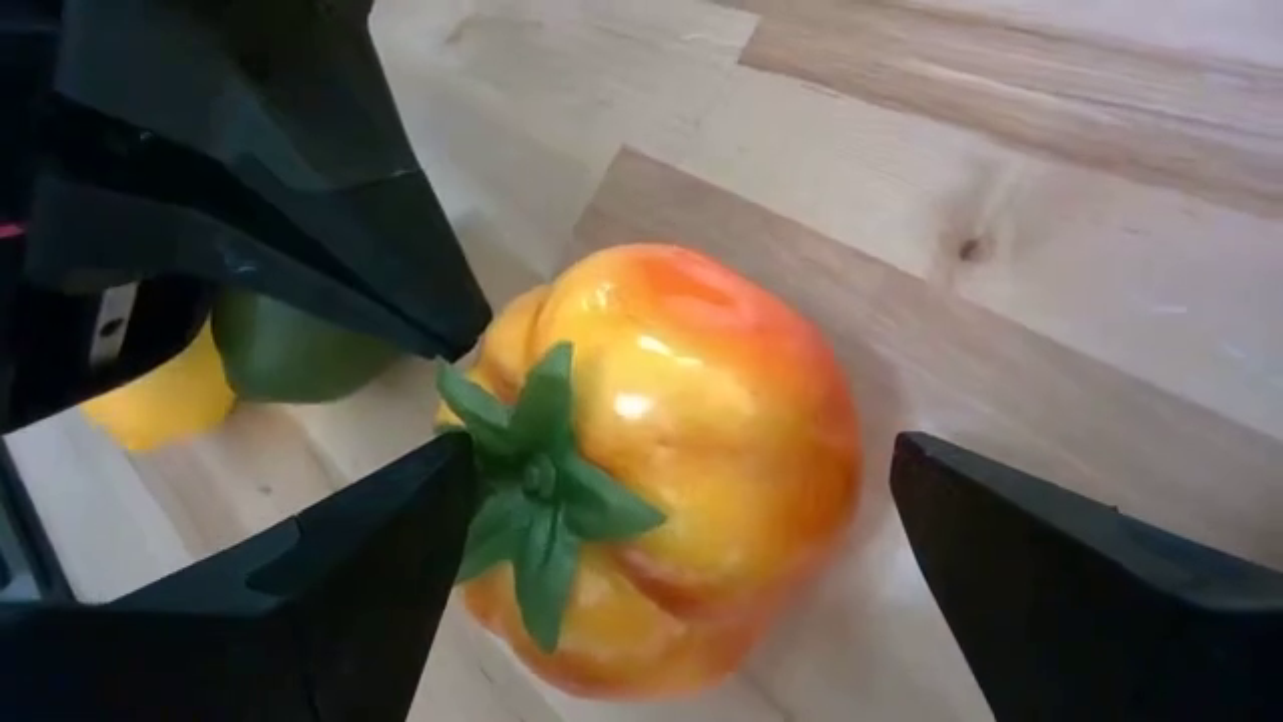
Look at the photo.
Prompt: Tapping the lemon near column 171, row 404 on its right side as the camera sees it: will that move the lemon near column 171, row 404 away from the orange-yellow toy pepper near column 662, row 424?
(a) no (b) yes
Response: (b) yes

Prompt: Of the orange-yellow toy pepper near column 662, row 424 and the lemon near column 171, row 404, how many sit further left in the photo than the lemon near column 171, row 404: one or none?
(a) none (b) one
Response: (a) none

